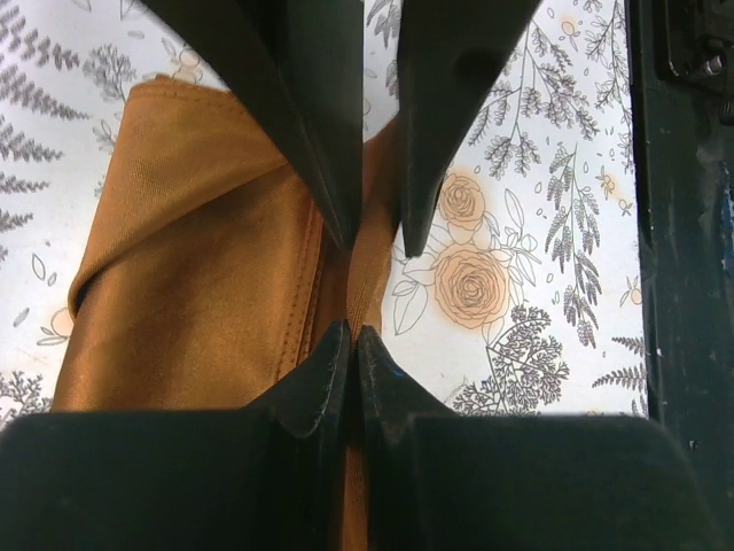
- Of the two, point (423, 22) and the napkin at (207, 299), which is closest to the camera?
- point (423, 22)
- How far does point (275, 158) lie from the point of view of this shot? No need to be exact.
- 7 in
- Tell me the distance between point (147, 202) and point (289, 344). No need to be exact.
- 3 in
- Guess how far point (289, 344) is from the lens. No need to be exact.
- 7 in
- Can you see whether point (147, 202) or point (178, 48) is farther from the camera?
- point (178, 48)
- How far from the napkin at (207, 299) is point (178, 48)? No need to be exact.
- 4 in
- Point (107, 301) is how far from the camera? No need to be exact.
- 6 in
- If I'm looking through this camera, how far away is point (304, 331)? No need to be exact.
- 7 in
